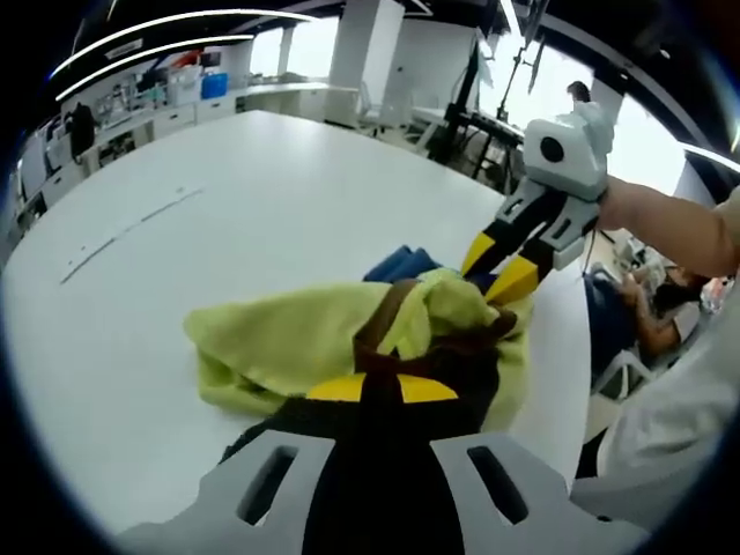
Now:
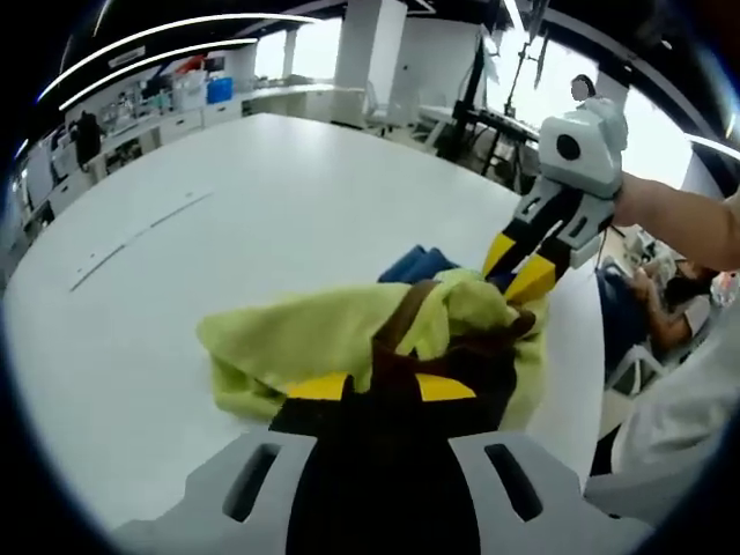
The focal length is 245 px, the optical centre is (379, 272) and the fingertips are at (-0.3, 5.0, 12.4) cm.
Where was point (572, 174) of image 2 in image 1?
[556, 176]
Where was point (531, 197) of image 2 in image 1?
[514, 198]
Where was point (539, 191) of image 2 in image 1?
[523, 192]
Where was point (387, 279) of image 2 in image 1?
[372, 278]
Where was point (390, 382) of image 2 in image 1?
[371, 383]
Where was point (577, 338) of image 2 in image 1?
[561, 340]
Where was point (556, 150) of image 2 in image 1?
[540, 152]
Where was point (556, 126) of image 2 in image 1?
[541, 128]
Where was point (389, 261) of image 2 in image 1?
[374, 261]
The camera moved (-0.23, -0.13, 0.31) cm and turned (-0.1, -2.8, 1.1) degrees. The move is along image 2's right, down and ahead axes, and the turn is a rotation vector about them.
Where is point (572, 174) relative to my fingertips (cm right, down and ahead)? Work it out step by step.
In image 1: (556, 176)
Lens distortion: too large to triangulate
Estimated depth ~ 14.4 cm
Right of the camera ~ 16.1 cm
Down from the camera ~ -8.2 cm
From the fingertips = (right, down, depth) - fingertips = (16.1, -8.2, 14.4) - (-0.3, 5.0, 12.4) = (16.4, -13.2, 2.0) cm
Between the fingers? no
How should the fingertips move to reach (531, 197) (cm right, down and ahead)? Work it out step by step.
In image 1: (514, 198)
Lens distortion: too large to triangulate
Estimated depth ~ 18.7 cm
Right of the camera ~ 14.0 cm
Down from the camera ~ -6.9 cm
From the fingertips = (right, down, depth) - fingertips = (14.0, -6.9, 18.7) - (-0.3, 5.0, 12.4) = (14.3, -11.9, 6.3) cm
Between the fingers? no
